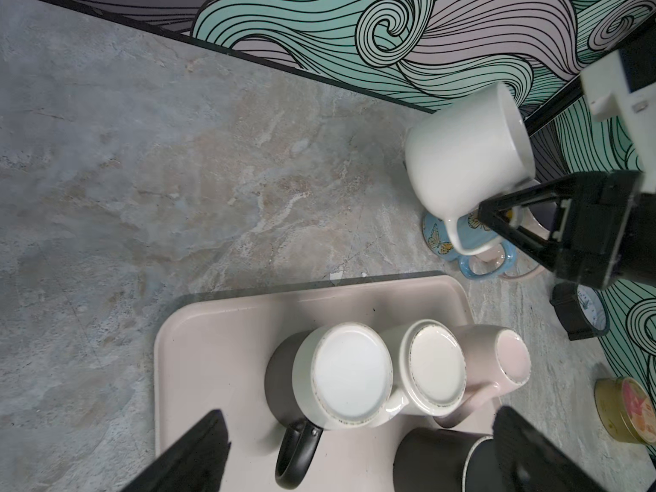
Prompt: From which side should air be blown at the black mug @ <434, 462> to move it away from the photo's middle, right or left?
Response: left

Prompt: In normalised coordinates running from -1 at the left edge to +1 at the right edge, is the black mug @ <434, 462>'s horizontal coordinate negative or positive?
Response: positive

